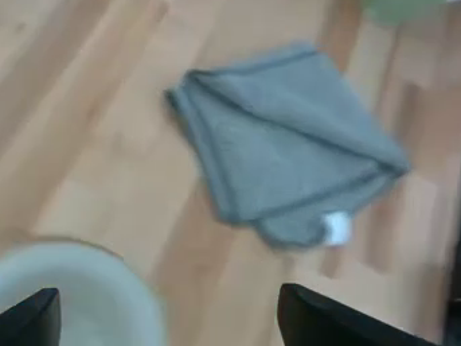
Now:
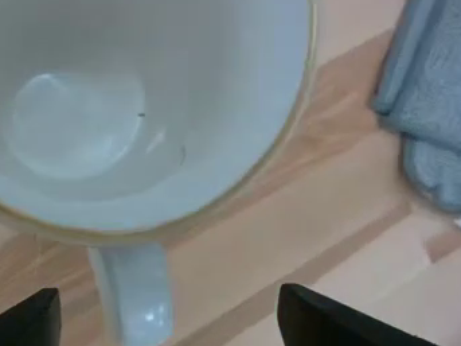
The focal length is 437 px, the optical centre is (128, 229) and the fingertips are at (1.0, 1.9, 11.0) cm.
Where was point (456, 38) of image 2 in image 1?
[235, 158]
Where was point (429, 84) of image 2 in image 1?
[242, 188]
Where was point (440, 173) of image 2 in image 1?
[289, 227]
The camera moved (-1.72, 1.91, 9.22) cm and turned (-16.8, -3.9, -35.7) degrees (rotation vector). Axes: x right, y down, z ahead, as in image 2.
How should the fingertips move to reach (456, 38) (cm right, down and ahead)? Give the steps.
Same point in image 1: (235, 158)
Lens distortion: small
Corrected for the turn = (235, 158) rotated by (16.8, 3.9, 35.7) degrees = (339, 118)
Disparity in x = 339 - 456 = -117 px
Pixels from centre = 339 - 128 = 211 px
Depth = (focal length · move right - pixels from centre · move ahead) / disparity = (437 · (-1.72) - 211 · 9.22) / (-117) = (-751.64 - 1945.42) / (-117) = -2697.06 / (-117) = 23.1 cm
Right of the camera ≈ 17.6 cm
Down from the camera ≈ -10.2 cm
From the fingertips = (right, down, depth) - fingertips = (17.6, -10.2, 23.1) - (1.0, 1.9, 11.0) = (16.6, -12.1, 12.1) cm
If I closed now, would that point be between the fingertips? no
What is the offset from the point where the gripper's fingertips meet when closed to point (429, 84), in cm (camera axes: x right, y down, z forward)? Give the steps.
Same point in image 1: (242, 188)
Lens distortion: small
Corrected for the turn = (242, 188) rotated by (16.8, 3.9, 35.7) degrees = (322, 150)
Disparity in x = 322 - 429 = -107 px
Pixels from centre = 322 - 128 = 194 px
Depth = (focal length · move right - pixels from centre · move ahead) / disparity = (437 · (-1.72) - 194 · 9.22) / (-107) = (-751.64 - 1788.68) / (-107) = -2540.32 / (-107) = 23.7 cm
Right of the camera ≈ 16.6 cm
Down from the camera ≈ -8.0 cm
From the fingertips = (right, down, depth) - fingertips = (16.6, -8.0, 23.7) - (1.0, 1.9, 11.0) = (15.6, -9.9, 12.7) cm
If I closed now, would that point be between the fingertips? no
